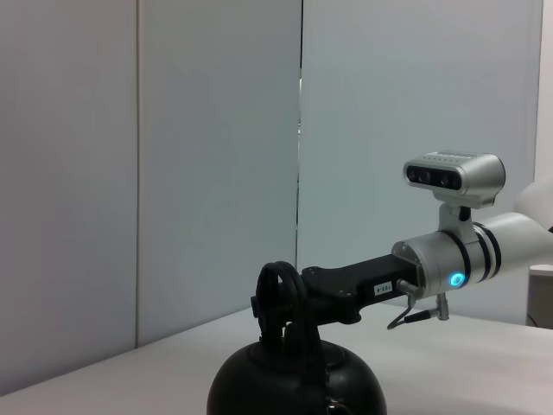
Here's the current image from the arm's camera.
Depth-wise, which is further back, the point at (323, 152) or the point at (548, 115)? the point at (548, 115)
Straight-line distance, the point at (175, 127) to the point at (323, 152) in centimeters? about 34.3 cm
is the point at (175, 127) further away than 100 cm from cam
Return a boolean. false
